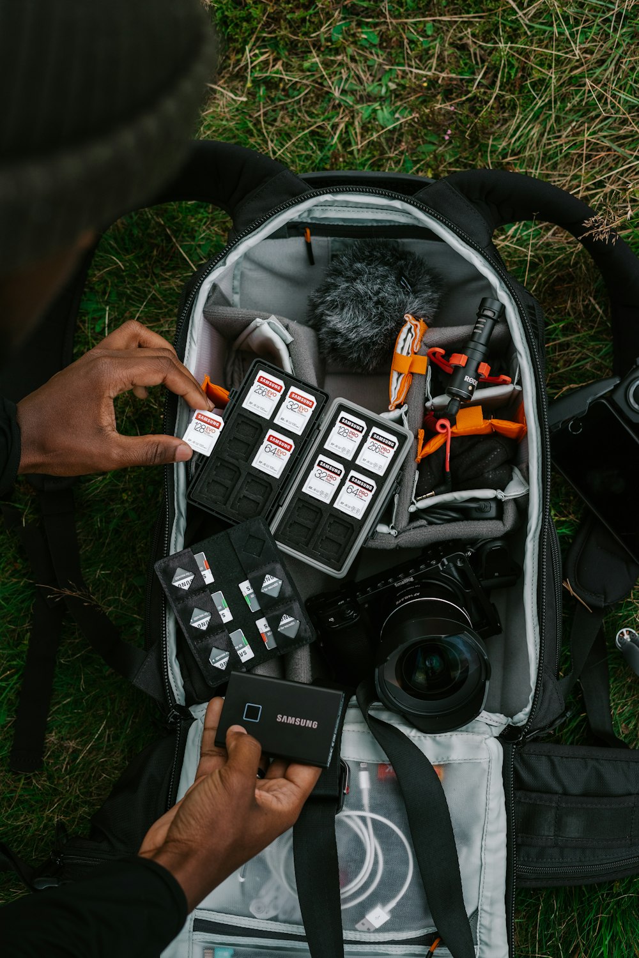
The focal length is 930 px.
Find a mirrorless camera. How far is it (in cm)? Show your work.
Location: (422, 631)
Edges: (349, 677), (517, 572)
Size in the image = sqrt((517 - 349)**2 + (677 - 572)**2) = 198 px
Actual size ~ 15.1 cm
Distance from the camera = focal length * actual size / size in the image = 930 * 15.1 / 198 = 70.9 cm
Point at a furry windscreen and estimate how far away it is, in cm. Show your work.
Location: (370, 302)
Edges: (322, 354), (415, 253)
Size in the image = sqrt((415 - 322)**2 + (354 - 253)**2) = 137 px
Actual size ~ 11.2 cm
Distance from the camera = focal length * actual size / size in the image = 930 * 11.2 / 137 = 76.0 cm
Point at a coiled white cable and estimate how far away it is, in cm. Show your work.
Location: (369, 864)
Edges: (241, 877), (411, 856)
Size in the image = sqrt((411 - 241)**2 + (877 - 856)**2) = 171 px
Actual size ~ 12.3 cm
Distance from the camera = focal length * actual size / size in the image = 930 * 12.3 / 171 = 66.9 cm
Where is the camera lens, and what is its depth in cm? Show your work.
Location: (431, 663)
Edges: (414, 592), (448, 730)
Size in the image = sqrt((448 - 414)**2 + (730 - 592)**2) = 142 px
Actual size ~ 10.5 cm
Distance from the camera = focal length * actual size / size in the image = 930 * 10.5 / 142 = 68.8 cm
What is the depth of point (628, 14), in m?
0.852
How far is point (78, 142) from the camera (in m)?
0.320
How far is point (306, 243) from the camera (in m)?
0.779
